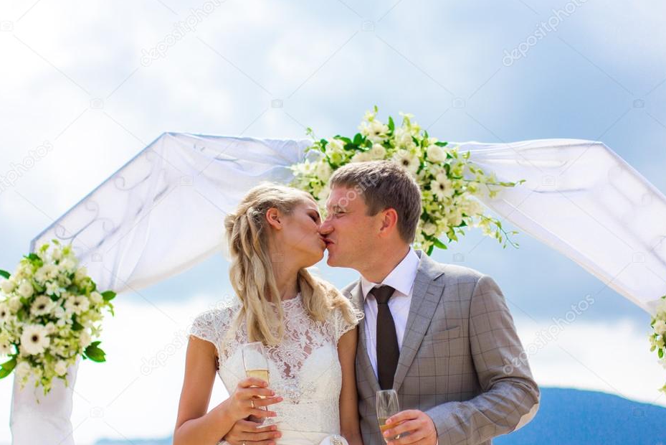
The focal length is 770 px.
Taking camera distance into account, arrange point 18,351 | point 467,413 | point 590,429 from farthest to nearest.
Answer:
point 590,429 → point 18,351 → point 467,413

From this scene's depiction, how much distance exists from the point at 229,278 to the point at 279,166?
167 centimetres

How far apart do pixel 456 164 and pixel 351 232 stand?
163cm

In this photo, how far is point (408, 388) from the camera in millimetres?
3162

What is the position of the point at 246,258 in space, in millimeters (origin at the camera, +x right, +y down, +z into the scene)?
(-375, 155, 3352)

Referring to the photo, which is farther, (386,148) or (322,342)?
(386,148)

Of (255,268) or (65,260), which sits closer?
(255,268)

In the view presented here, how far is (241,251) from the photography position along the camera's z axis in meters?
3.38

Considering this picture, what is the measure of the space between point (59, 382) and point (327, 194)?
1908 mm

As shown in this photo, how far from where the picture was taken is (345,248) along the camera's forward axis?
3389 millimetres

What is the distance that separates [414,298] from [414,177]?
1.48m

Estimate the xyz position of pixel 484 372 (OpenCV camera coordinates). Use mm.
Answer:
(630, 622, 3197)

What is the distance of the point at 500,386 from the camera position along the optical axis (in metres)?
3.11

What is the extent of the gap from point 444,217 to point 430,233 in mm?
141

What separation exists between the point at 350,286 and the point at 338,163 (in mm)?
1181

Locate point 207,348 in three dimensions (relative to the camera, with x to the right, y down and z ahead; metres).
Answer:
(-0.53, 0.53, 3.26)

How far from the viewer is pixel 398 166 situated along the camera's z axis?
3561mm

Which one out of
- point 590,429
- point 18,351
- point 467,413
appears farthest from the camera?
point 590,429

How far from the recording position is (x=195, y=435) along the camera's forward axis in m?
3.07

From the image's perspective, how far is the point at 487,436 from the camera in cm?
304

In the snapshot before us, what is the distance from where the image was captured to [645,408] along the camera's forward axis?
5464mm

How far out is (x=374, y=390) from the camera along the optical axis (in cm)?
321

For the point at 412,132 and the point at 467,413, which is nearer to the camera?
the point at 467,413
